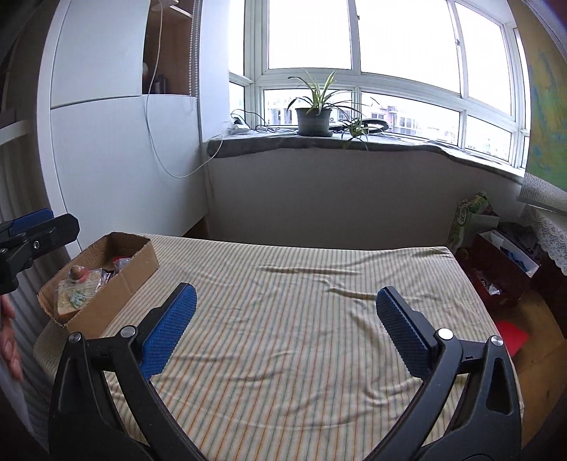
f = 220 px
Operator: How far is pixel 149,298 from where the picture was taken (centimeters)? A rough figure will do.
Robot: 31 centimetres
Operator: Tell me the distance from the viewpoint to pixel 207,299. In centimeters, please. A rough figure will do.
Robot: 33 centimetres
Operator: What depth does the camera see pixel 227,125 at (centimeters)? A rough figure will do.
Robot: 103 centimetres
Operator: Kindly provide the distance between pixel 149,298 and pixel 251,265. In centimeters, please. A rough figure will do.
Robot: 20 centimetres
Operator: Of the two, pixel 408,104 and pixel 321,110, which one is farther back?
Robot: pixel 408,104
